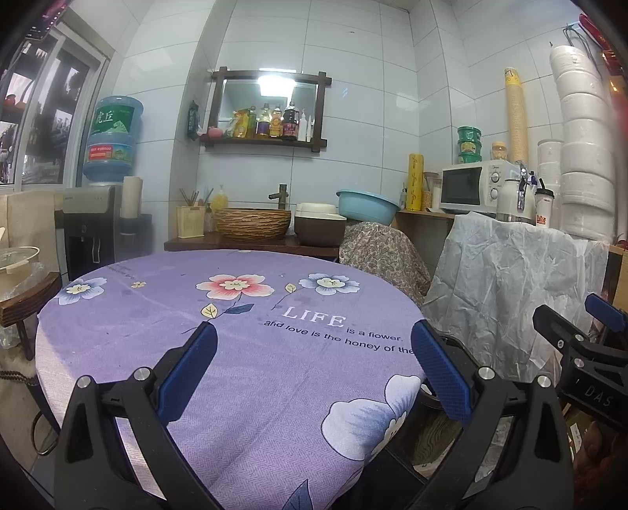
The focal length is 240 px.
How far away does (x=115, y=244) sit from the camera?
722 mm

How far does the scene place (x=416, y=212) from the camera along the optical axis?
4.239ft

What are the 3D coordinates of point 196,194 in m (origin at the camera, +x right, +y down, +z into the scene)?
(-0.596, -0.310, 1.099)

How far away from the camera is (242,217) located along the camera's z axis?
100.3cm

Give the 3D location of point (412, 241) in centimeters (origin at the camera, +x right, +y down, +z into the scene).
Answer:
(69.4, -10.1, 159.4)

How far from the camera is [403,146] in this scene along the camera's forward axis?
4.899ft

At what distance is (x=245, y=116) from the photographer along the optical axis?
3.961 ft

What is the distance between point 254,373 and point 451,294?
907 millimetres

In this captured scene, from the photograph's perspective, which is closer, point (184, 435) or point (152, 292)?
point (184, 435)

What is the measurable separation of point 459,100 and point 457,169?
596 millimetres

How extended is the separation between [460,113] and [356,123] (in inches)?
28.06

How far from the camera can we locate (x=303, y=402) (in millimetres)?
198

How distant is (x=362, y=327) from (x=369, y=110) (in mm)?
1544

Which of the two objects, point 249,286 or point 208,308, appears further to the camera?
point 249,286

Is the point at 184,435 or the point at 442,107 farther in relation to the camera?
the point at 442,107

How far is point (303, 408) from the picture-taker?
190 millimetres

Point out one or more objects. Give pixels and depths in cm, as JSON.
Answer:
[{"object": "table", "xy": [236, 353], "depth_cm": 26.2}]

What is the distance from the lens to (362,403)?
19.9 cm
